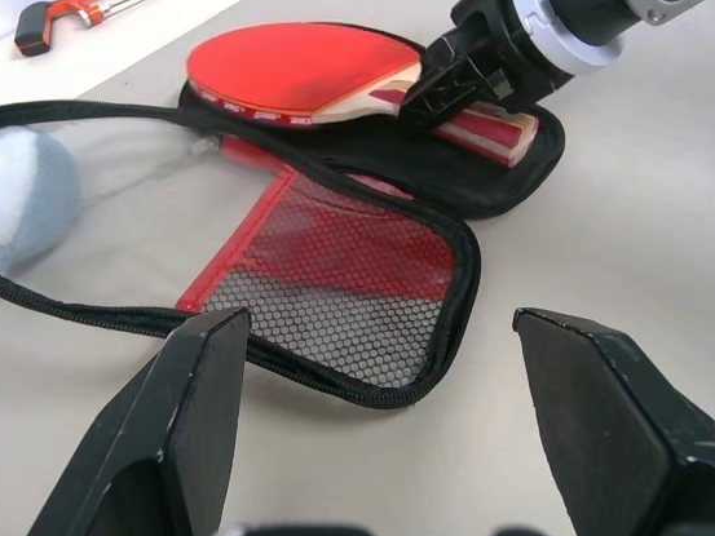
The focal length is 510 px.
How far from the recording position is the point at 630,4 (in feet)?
0.72

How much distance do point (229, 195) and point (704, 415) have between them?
250 mm

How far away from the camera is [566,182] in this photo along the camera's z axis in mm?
293

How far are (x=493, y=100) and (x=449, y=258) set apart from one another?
93mm

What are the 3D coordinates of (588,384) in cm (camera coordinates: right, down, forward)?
(3.4, 1.7, 7.7)

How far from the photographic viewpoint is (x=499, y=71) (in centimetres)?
25.9

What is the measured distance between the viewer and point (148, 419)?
2.47 inches

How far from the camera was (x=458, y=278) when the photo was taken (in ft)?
0.77

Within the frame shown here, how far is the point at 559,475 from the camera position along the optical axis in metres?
0.09

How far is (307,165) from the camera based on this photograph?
285mm

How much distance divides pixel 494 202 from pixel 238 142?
15.1cm

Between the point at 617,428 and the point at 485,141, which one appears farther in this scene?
the point at 485,141

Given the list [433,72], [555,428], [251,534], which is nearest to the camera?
[251,534]

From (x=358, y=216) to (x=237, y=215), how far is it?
2.53 inches

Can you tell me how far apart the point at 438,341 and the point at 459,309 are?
23 mm

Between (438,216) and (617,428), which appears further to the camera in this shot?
(438,216)

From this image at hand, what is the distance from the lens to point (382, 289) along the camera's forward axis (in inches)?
9.04

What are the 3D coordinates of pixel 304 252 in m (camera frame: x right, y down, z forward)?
(-0.025, -0.008, 0.247)

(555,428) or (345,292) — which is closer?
(555,428)

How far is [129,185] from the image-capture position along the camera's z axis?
0.29 meters

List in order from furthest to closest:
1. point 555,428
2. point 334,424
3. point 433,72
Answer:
1. point 433,72
2. point 334,424
3. point 555,428

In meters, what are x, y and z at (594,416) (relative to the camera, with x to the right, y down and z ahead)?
(0.034, 0.022, 0.075)

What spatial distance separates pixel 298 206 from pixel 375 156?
5.9 cm
